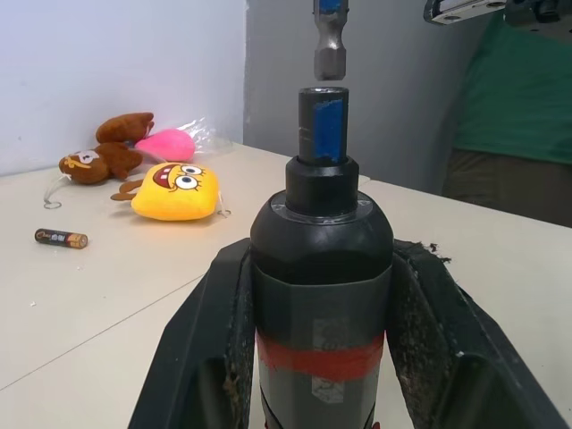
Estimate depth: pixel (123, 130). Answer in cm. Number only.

53.8

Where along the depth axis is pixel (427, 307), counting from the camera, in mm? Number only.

66

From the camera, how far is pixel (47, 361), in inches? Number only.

8.4

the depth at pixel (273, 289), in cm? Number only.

7.7

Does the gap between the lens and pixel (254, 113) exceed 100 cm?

nope

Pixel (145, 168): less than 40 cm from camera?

nope

